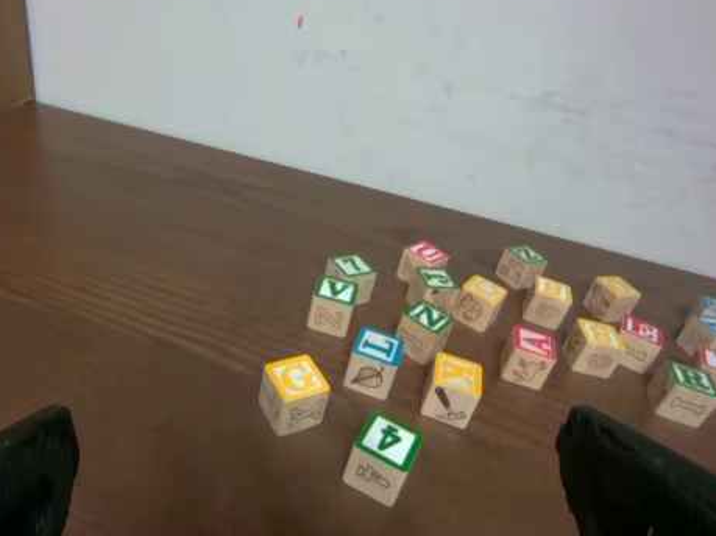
Question: Relative to the gripper, is the cube at pixel (378, 349) positioned on the left or the right in this image?
Answer: right

Question: The block at pixel (389, 443) is the goal: which vertical direction on screen gets the cube at pixel (378, 349) there?
Answer: down

Question: Does pushing the gripper 450 millimeters ahead make its fingertips overshoot the cube at pixel (378, 349)?
Answer: yep

Question: Is the block at pixel (389, 443) placed to the left of the hand?
Answer: nope

